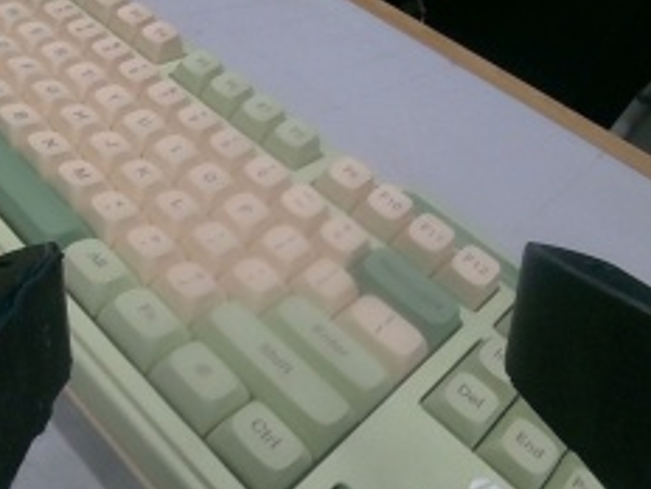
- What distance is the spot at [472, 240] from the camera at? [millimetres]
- 243 mm
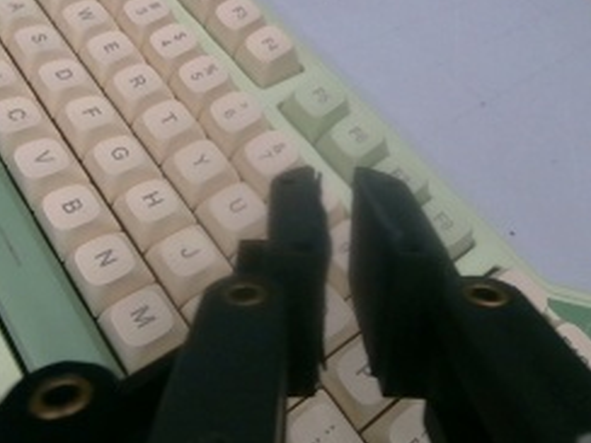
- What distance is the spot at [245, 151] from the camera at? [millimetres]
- 159 mm
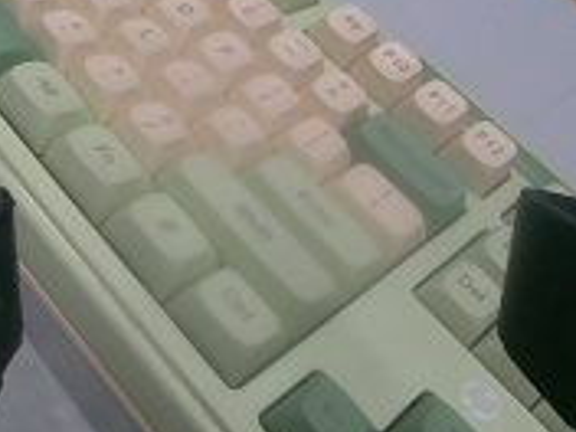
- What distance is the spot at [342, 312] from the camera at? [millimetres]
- 168 mm
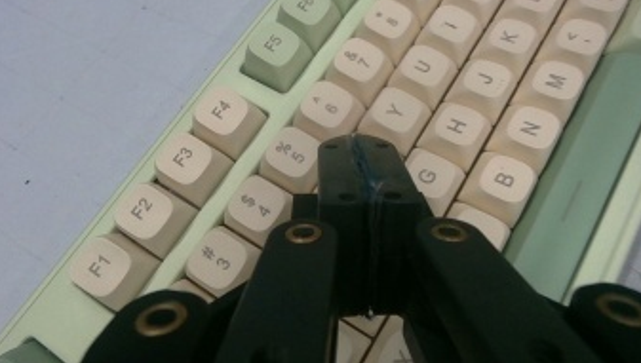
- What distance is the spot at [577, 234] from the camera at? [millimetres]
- 108 mm
